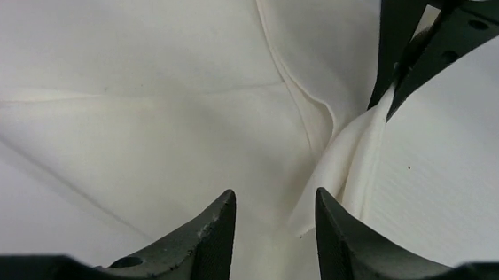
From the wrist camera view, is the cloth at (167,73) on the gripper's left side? yep
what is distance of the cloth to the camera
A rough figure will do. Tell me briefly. Approximately 23 cm.
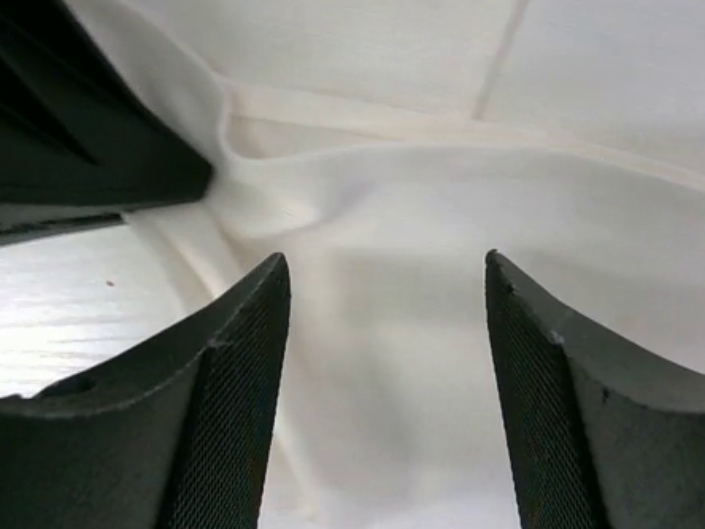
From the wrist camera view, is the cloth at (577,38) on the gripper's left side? nope
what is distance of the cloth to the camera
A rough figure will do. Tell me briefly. Approximately 16 cm.
